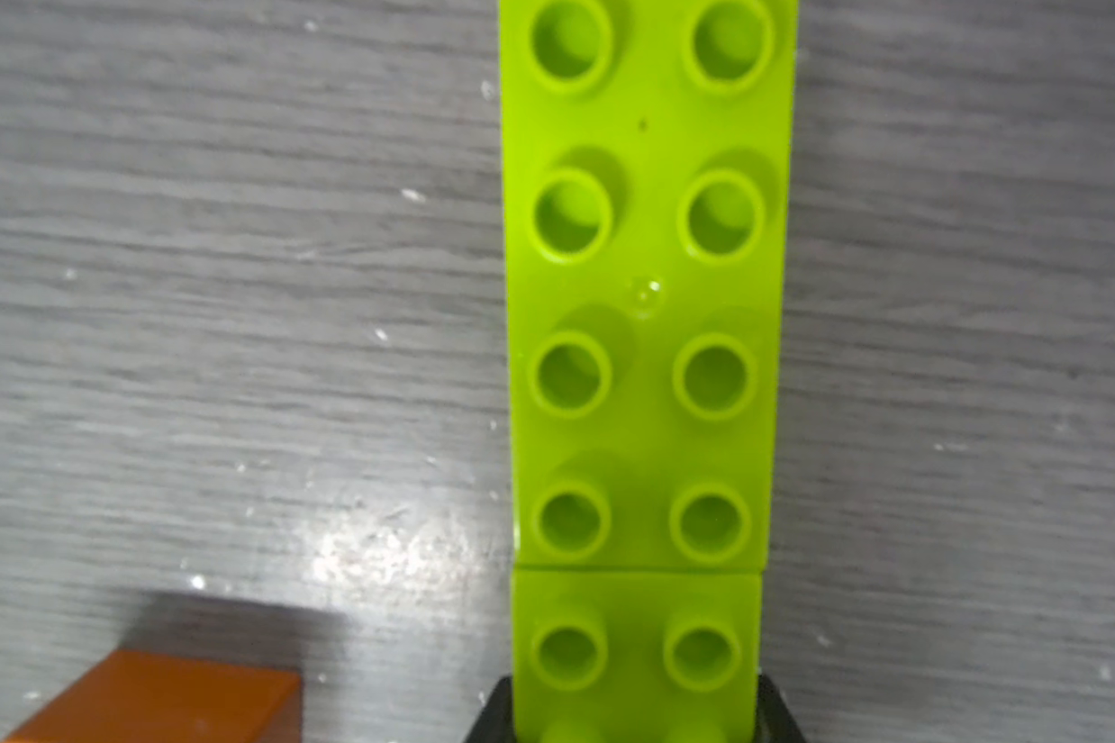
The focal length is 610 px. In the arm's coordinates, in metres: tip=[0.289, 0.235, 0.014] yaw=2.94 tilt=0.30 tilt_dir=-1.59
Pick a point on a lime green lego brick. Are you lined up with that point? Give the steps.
Lime green lego brick: pixel (632, 645)
Where the gripper would land: (644, 704)
Error right in the image ≈ 0.000 m
Error up in the image ≈ 0.022 m
Image right, in the arm's axes = (cos(yaw), sin(yaw)) = (cos(2.94), sin(2.94)) = (-0.980, 0.200)
Image up, in the arm's axes = (-sin(yaw), cos(yaw)) = (-0.200, -0.980)
Move = error right · image right + error up · image up = 0.000 · (-0.980, 0.200) + 0.022 · (-0.200, -0.980) = (-0.004, -0.022) m
Goal = tip + move = (0.289, 0.235) + (-0.004, -0.022) = (0.285, 0.213) m
Length of the move = √((-0.004)² + (-0.022)²) = 0.022 m
Lined up (within 0.02 m)? 0.022 ≥ 0.02, so no
